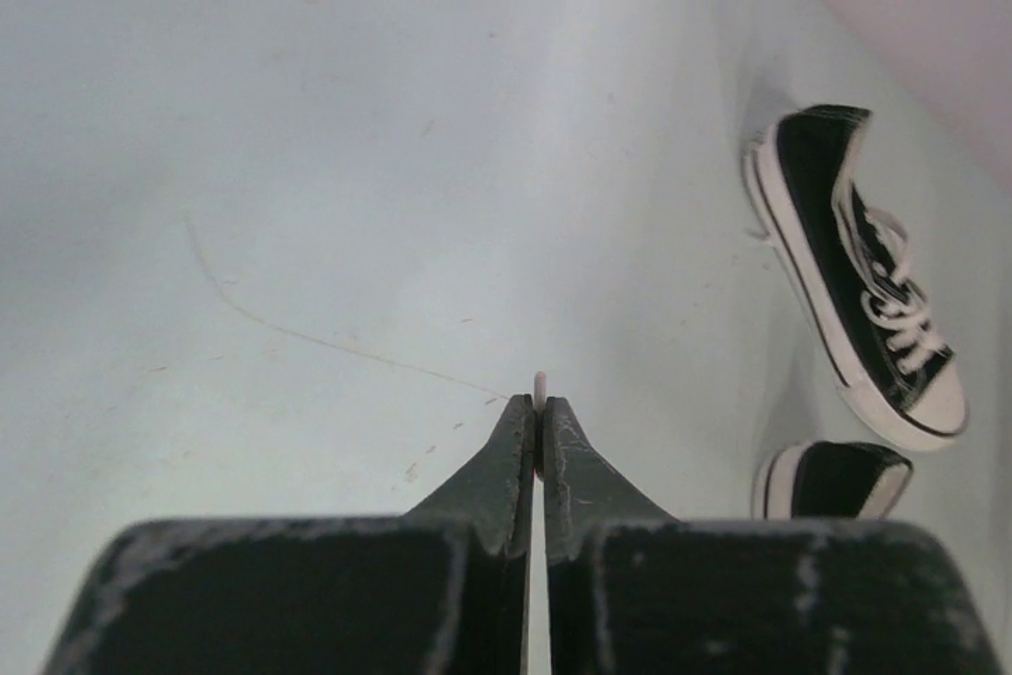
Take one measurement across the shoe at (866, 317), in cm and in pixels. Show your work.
True span ≈ 23.9 cm
Edges: (795, 113), (912, 449)
Span in the image = sqrt((912 - 795)^2 + (449 - 113)^2) = 356 px
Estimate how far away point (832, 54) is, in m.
0.471
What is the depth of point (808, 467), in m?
0.334
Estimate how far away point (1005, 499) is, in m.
0.509
